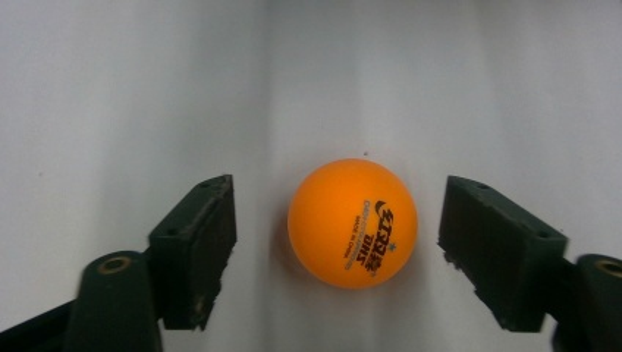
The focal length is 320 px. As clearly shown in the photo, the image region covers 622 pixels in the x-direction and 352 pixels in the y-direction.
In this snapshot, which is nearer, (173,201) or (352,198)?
(352,198)

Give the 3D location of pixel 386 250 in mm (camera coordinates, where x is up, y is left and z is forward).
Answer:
(-19, -20, 84)

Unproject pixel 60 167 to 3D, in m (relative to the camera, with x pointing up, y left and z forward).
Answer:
(0.004, 0.107, 0.135)

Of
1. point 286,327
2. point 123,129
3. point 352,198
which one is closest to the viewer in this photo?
point 352,198

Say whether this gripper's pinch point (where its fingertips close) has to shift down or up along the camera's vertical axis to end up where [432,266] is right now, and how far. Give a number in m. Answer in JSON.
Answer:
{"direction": "down", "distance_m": 0.026}

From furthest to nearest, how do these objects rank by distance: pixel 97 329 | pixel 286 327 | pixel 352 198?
pixel 286 327 → pixel 352 198 → pixel 97 329

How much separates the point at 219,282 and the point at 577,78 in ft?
0.530

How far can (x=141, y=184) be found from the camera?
0.131 m

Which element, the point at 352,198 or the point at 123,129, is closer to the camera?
the point at 352,198

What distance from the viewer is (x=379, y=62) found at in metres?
0.141

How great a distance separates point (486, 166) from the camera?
12.6 cm

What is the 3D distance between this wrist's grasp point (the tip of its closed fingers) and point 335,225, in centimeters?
2.9

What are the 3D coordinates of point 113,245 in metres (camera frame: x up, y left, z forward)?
(-0.027, 0.078, 0.125)

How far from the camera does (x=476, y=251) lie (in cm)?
7.9

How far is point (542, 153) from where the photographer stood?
0.126 metres

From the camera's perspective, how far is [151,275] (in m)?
0.063

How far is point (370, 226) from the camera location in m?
0.083

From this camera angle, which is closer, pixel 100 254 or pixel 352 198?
pixel 352 198

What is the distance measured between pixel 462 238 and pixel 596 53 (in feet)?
0.394

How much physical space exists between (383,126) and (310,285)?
70mm

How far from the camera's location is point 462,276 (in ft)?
0.379

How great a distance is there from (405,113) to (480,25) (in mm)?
57

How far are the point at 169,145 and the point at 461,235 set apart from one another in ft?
0.380

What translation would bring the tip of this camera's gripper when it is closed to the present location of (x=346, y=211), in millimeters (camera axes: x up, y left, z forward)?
(-2, 0, -29)

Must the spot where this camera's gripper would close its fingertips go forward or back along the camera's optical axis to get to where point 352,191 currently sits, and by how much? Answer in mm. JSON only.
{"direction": "back", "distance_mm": 28}

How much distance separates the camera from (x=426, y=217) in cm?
12.2
